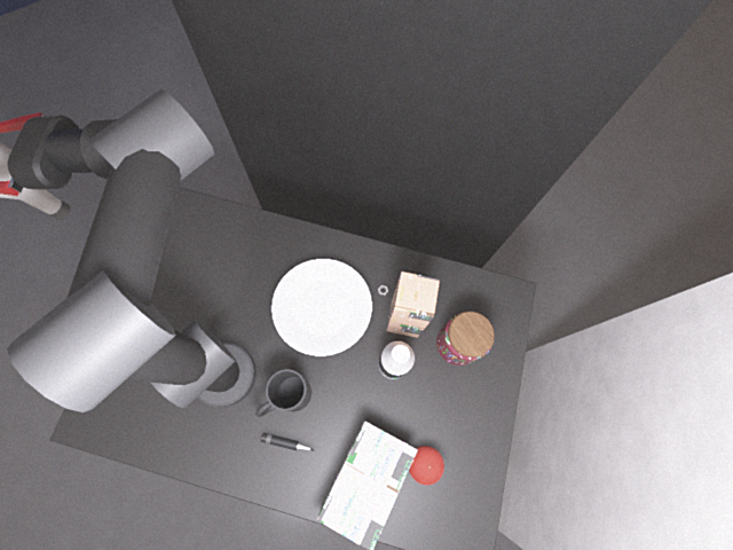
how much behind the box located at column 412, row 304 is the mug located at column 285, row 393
~12.9 centimetres
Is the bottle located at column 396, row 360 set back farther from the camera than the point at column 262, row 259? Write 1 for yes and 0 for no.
0
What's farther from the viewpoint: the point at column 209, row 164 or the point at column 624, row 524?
the point at column 209, row 164
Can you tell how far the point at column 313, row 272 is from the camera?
~90.6 centimetres
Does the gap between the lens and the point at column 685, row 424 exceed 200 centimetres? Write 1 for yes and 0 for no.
0
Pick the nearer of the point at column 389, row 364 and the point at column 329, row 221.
the point at column 389, row 364
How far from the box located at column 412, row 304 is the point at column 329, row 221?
~93.4 centimetres
